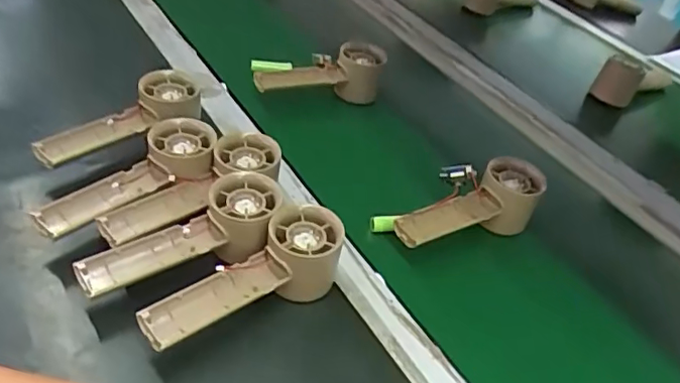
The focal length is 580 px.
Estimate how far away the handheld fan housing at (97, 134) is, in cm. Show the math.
Edge pixels: (31, 144), (200, 87)
Actual span ~ 16.4 cm
Apparent span = sqrt((200 - 31)**2 + (144 - 87)**2) = 178 px
Depth = focal length * actual span / apparent span = 580 * 16.4 / 178 = 53.4 cm
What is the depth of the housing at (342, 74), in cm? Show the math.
Edge pixels: (253, 72), (377, 88)
Actual span ~ 15.0 cm
Apparent span = sqrt((377 - 253)**2 + (88 - 72)**2) = 125 px
Depth = focal length * actual span / apparent span = 580 * 15.0 / 125 = 69.6 cm
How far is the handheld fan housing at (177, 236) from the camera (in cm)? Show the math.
Edge pixels: (86, 295), (278, 183)
Actual span ~ 17.0 cm
Apparent span = sqrt((278 - 86)**2 + (295 - 183)**2) = 222 px
Depth = focal length * actual span / apparent span = 580 * 17.0 / 222 = 44.4 cm
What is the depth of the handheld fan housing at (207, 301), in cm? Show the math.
Edge pixels: (157, 351), (341, 220)
Actual span ~ 16.4 cm
Apparent span = sqrt((341 - 157)**2 + (351 - 220)**2) = 226 px
Depth = focal length * actual span / apparent span = 580 * 16.4 / 226 = 42.1 cm
